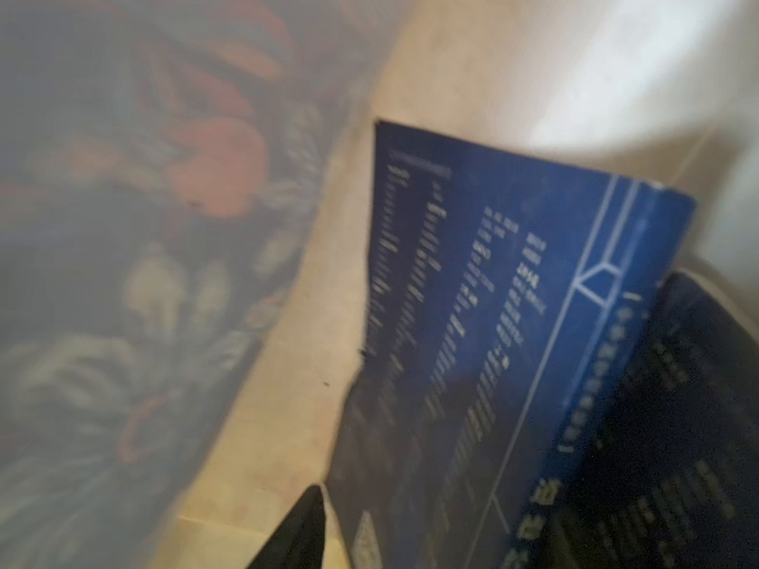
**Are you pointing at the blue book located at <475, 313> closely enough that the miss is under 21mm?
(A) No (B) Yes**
A

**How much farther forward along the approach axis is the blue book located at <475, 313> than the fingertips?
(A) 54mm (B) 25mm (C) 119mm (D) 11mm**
B

